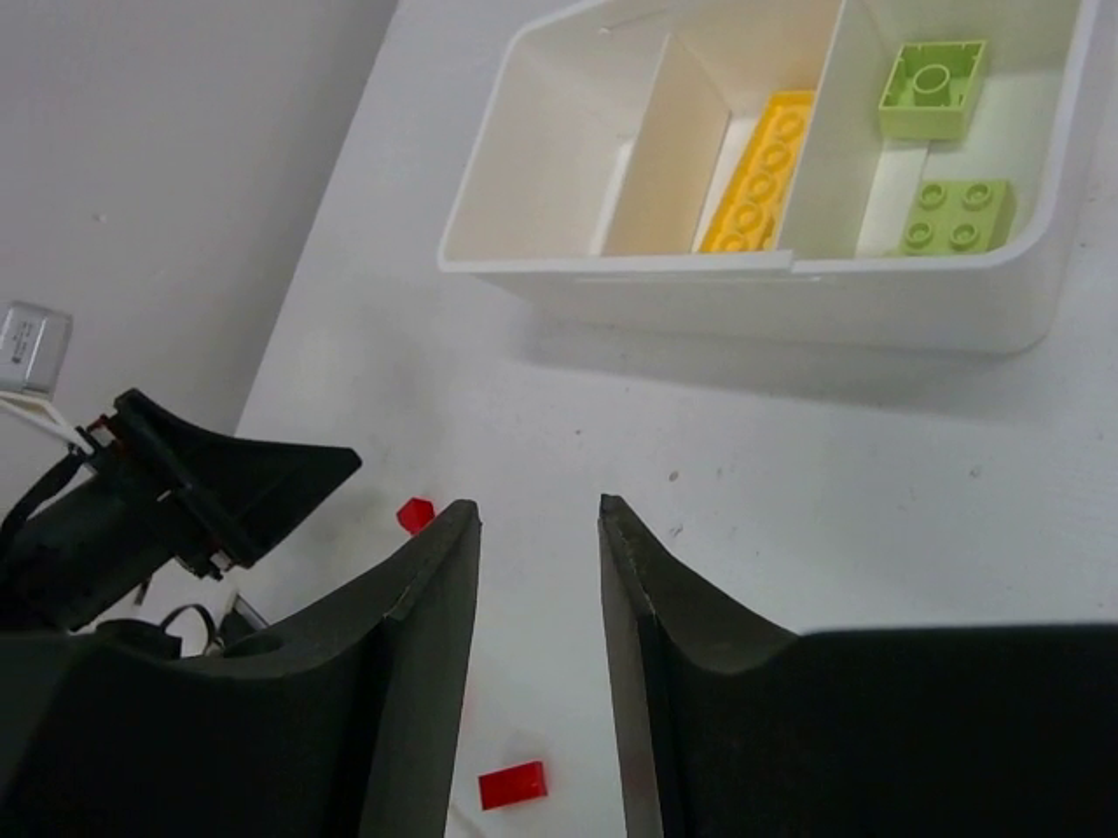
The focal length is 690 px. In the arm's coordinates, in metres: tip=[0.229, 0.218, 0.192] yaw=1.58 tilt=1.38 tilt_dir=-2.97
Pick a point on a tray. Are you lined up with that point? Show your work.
Tray: at (732, 288)
Where the gripper would land, going straight down: (840, 615)
Gap right in the image ≈ 0.010 m, after correcting for the viewing angle (in raw pixels, the point is left of the landing spot)
Gap up in the image ≈ 0.105 m
Image right, in the arm's axes = (cos(yaw), sin(yaw)) = (cos(1.58), sin(1.58)) = (-0.009, 1.000)
Image up, in the arm's axes = (-sin(yaw), cos(yaw)) = (-1.000, -0.009)
Move = gap right × image right + gap up × image up = 0.010 × (-0.009, 1.000) + 0.105 × (-1.000, -0.009) = (-0.105, 0.009) m
Goal = tip + move = (0.229, 0.218) + (-0.105, 0.009) = (0.124, 0.227) m
Distance to move = √((-0.105)² + 0.009²) = 0.105 m
Lined up (within 0.02 m)? 0.105 ≥ 0.02, so no
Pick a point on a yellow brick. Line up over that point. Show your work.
Yellow brick: at (755, 171)
Where the gripper would land, going straight down: (840, 615)
Gap right in the image ≈ 0.007 m, after correcting for the viewing angle (in raw pixels, the point is left of the landing spot)
Gap up in the image ≈ 0.206 m
Image right, in the arm's axes = (cos(yaw), sin(yaw)) = (cos(1.58), sin(1.58)) = (-0.009, 1.000)
Image up, in the arm's axes = (-sin(yaw), cos(yaw)) = (-1.000, -0.009)
Move = gap right × image right + gap up × image up = 0.007 × (-0.009, 1.000) + 0.206 × (-1.000, -0.009) = (-0.206, 0.005) m
Goal = tip + move = (0.229, 0.218) + (-0.206, 0.005) = (0.023, 0.223) m
Distance to move = √((-0.206)² + 0.005²) = 0.206 m
Lined up to begin with (within 0.02 m)? 0.206 ≥ 0.02, so no
